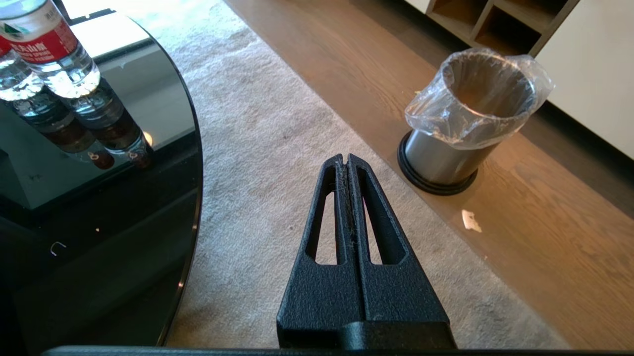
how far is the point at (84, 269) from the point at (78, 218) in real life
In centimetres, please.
Roughly 6.2 centimetres.
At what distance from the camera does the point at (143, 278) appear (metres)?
0.320 metres from the camera.
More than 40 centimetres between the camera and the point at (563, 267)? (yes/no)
Yes
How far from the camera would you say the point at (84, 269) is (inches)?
Around 12.7 inches.
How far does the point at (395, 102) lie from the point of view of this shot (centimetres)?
Close to 105.2 centimetres.
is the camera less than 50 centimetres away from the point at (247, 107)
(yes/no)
No
